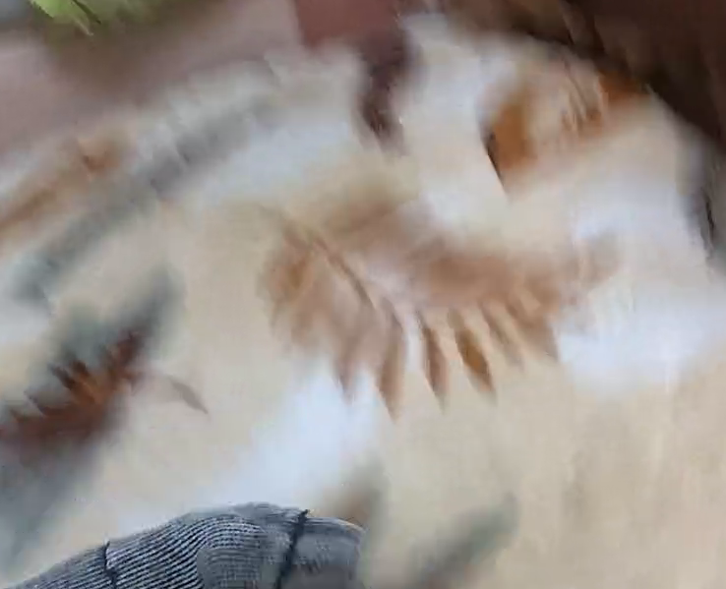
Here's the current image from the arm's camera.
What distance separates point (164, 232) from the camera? Point (164, 232) sits about 33.8 centimetres away.
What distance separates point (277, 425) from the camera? Point (277, 425) sits about 22.5 centimetres away.
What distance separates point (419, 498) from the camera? Point (419, 498) sits about 19.3 centimetres away.
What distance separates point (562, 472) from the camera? Point (562, 472) sits about 19.1 centimetres away.
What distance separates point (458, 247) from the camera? Point (458, 247) sits about 28.8 centimetres away.
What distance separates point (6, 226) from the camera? Point (6, 226) sits about 41.3 centimetres away.
